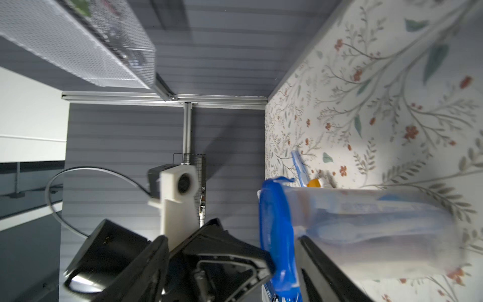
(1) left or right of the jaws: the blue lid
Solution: right
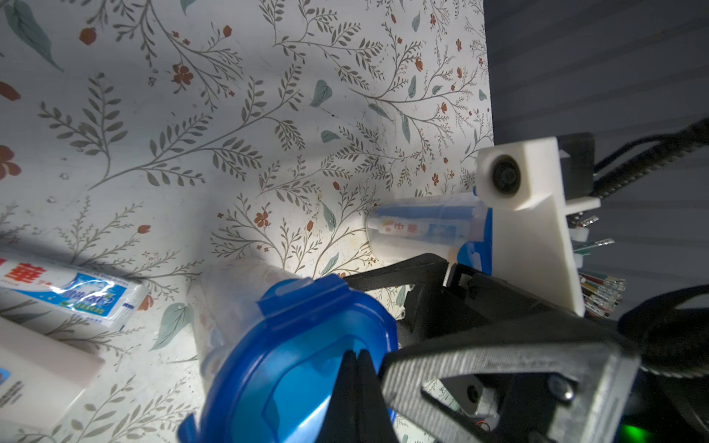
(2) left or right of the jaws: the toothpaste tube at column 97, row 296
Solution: left
